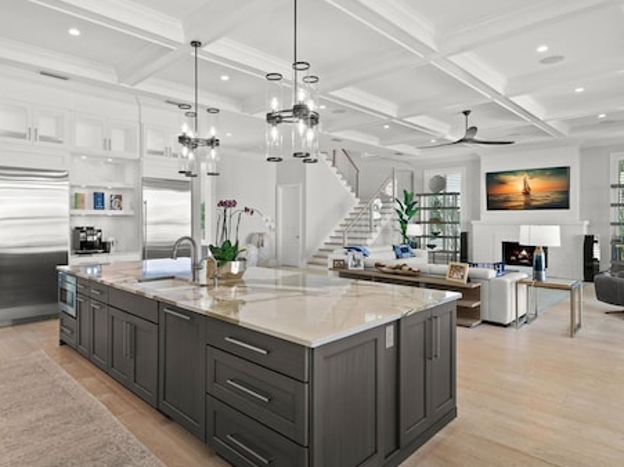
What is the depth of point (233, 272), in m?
3.248
